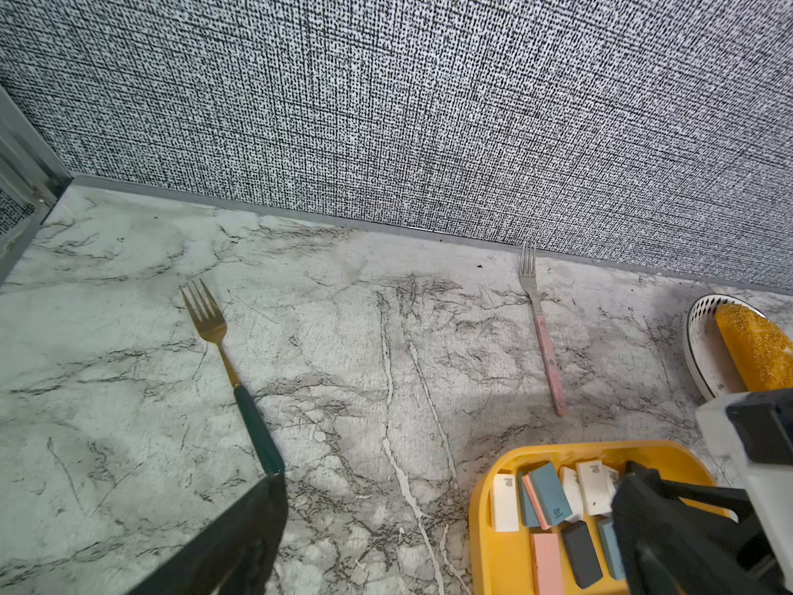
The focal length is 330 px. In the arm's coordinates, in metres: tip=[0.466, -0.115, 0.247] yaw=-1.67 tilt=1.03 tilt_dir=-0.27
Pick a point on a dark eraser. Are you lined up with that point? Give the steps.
Dark eraser: pixel (579, 546)
Where the gripper would land, going straight down: (369, 507)
Offset right in the image ≈ 0.188 m
Offset up in the image ≈ -0.029 m
Image right, in the arm's axes = (cos(yaw), sin(yaw)) = (cos(-1.67), sin(-1.67)) = (-0.099, -0.995)
Image up, in the arm's axes = (-sin(yaw), cos(yaw)) = (0.995, -0.099)
Move = offset right × image right + offset up × image up = 0.188 × (-0.099, -0.995) + (-0.029) × (0.995, -0.099) = (-0.047, -0.184) m
Goal = tip + move = (0.466, -0.115) + (-0.047, -0.184) = (0.419, -0.299) m
Distance to move = √((-0.047)² + (-0.184)²) = 0.190 m
Lined up (within 0.02 m)? 0.190 ≥ 0.02, so no
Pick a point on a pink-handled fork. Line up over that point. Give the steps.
Pink-handled fork: pixel (526, 265)
Where the gripper would land, going straight down: (369, 507)
Offset right in the image ≈ 0.181 m
Offset up in the image ≈ 0.265 m
Image right, in the arm's axes = (cos(yaw), sin(yaw)) = (cos(-1.67), sin(-1.67)) = (-0.099, -0.995)
Image up, in the arm's axes = (-sin(yaw), cos(yaw)) = (0.995, -0.099)
Move = offset right × image right + offset up × image up = 0.181 × (-0.099, -0.995) + 0.265 × (0.995, -0.099) = (0.246, -0.206) m
Goal = tip + move = (0.466, -0.115) + (0.246, -0.206) = (0.712, -0.321) m
Distance to move = √(0.246² + (-0.206)²) = 0.321 m
Already lined up (within 0.02 m)? 0.321 ≥ 0.02, so no
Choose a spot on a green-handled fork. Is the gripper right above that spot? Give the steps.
Green-handled fork: pixel (204, 311)
Where the gripper would land, going straight down: (369, 507)
Offset right in the image ≈ -0.174 m
Offset up in the image ≈ 0.152 m
Image right, in the arm's axes = (cos(yaw), sin(yaw)) = (cos(-1.67), sin(-1.67)) = (-0.099, -0.995)
Image up, in the arm's axes = (-sin(yaw), cos(yaw)) = (0.995, -0.099)
Move = offset right × image right + offset up × image up = -0.174 × (-0.099, -0.995) + 0.152 × (0.995, -0.099) = (0.168, 0.158) m
Goal = tip + move = (0.466, -0.115) + (0.168, 0.158) = (0.634, 0.043) m
Distance to move = √(0.168² + 0.158²) = 0.231 m
Lined up (within 0.02 m)? 0.231 ≥ 0.02, so no
